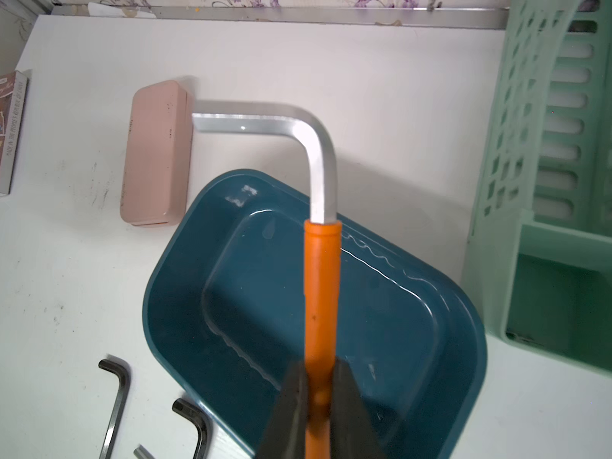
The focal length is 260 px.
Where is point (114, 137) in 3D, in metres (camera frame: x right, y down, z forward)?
(-0.264, -0.118, 0.360)

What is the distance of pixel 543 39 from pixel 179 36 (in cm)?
41.3

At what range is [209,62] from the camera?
13.49 inches

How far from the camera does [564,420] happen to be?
0.188 metres

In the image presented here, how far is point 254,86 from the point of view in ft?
1.041

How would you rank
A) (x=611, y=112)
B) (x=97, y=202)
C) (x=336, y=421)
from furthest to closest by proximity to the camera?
(x=97, y=202) → (x=611, y=112) → (x=336, y=421)

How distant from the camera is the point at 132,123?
0.317 metres

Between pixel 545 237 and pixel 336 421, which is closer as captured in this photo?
pixel 336 421

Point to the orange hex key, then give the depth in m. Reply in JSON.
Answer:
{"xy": [321, 286], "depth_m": 0.078}

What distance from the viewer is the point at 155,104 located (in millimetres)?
312

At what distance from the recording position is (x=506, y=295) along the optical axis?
0.450 ft

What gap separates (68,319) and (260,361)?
0.847ft

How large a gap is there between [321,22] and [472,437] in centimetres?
42.1

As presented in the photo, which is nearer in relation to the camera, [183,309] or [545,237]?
[545,237]

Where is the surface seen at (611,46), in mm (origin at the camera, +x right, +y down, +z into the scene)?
(256, -143, 208)

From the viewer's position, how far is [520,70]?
189mm

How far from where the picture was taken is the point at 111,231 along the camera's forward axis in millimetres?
330

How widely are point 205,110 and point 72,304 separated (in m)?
0.377
